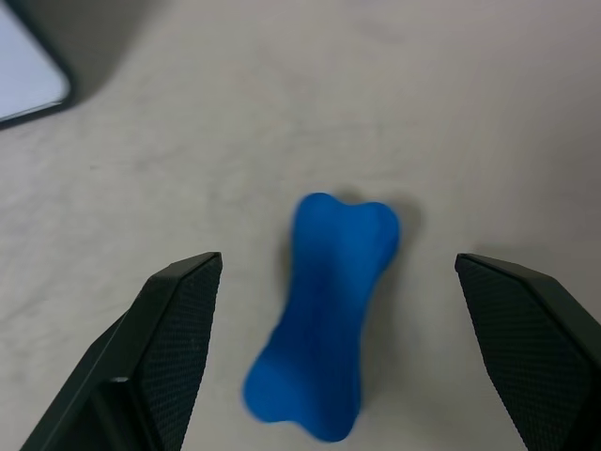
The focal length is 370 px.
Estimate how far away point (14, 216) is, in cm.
14.7
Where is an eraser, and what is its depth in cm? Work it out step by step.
Position in the image: (323, 319)
Edge pixels: (294, 422), (359, 204)
Size in the image = √((359 - 294)² + (422 - 204)²) = 227 px
Real size ≈ 6.7 cm
Depth = focal length · real size / size in the image = 370 · 6.7 / 227 = 10.9 cm
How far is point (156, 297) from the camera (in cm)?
6.9
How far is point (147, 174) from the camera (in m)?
0.145
